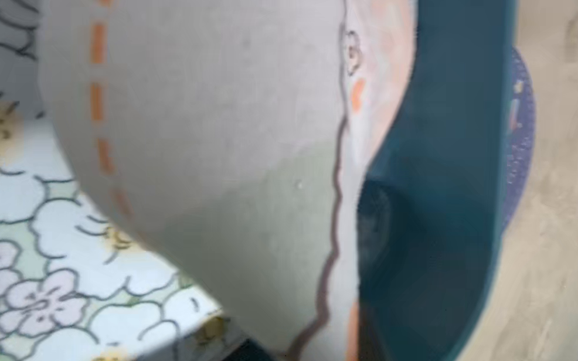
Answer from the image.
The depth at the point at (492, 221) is 167 millimetres.
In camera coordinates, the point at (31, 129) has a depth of 123 millimetres.
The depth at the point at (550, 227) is 350 millimetres.
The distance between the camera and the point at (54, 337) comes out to 146 millimetres.
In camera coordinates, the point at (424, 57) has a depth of 180 millimetres.
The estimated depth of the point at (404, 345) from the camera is 189 millimetres.
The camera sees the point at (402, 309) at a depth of 201 millimetres.
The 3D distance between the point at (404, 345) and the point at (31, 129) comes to 164 millimetres.
